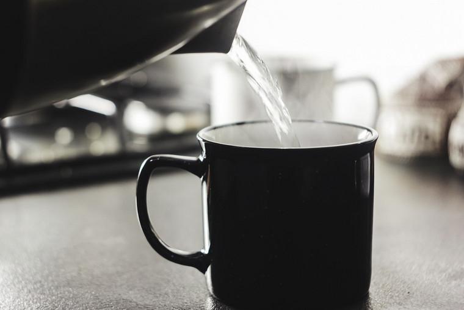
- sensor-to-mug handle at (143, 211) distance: 407 millimeters
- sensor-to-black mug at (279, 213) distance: 379 millimeters
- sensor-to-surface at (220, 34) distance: 374 millimeters
